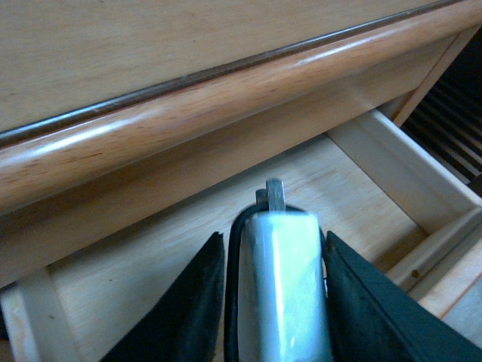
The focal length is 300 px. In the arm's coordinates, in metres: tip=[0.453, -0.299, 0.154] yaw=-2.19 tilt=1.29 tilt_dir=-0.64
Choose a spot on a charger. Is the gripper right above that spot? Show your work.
Charger: at (282, 295)
Going straight down, the gripper lands at: (267, 248)
Error right in the picture ~ 0.001 m
Error up in the picture ~ -0.021 m
Picture right, in the arm's axes = (cos(yaw), sin(yaw)) = (cos(-2.19), sin(-2.19)) = (-0.580, -0.814)
Picture up, in the arm's axes = (-sin(yaw), cos(yaw)) = (0.814, -0.580)
Move = error right * picture right + error up * picture up = 0.001 * (-0.580, -0.814) + (-0.021) * (0.814, -0.580) = (-0.018, 0.011) m
Goal = tip + move = (0.453, -0.299) + (-0.018, 0.011) = (0.435, -0.288) m
Distance to move = sqrt((-0.018)**2 + 0.011**2) = 0.021 m
Lined up (within 0.02 m)? 0.021 >= 0.02, so no
